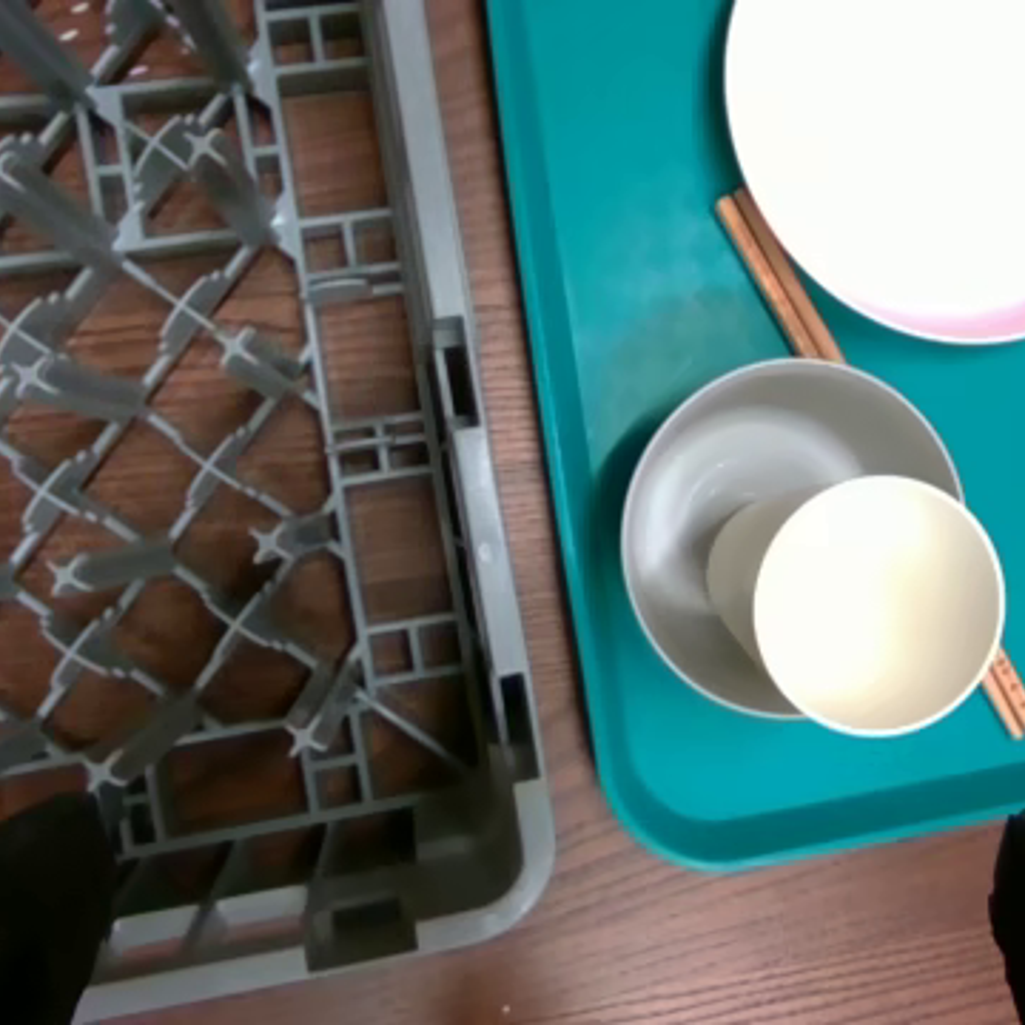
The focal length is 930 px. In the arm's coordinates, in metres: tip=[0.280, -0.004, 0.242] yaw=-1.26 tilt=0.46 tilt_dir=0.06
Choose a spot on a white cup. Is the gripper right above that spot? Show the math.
White cup: at (855, 573)
Spot straight below the gripper: (485, 638)
Error right in the picture ~ 0.108 m
Error up in the picture ~ 0.017 m
Picture right, in the arm's axes = (cos(yaw), sin(yaw)) = (cos(-1.26), sin(-1.26)) = (0.306, -0.952)
Picture up, in the arm's axes = (-sin(yaw), cos(yaw)) = (0.952, 0.306)
Move = error right * picture right + error up * picture up = 0.108 * (0.306, -0.952) + 0.017 * (0.952, 0.306) = (0.049, -0.098) m
Goal = tip + move = (0.280, -0.004) + (0.049, -0.098) = (0.329, -0.102) m
Distance to move = sqrt(0.049**2 + (-0.098)**2) = 0.110 m
Lined up (within 0.02 m)? 0.110 >= 0.02, so no
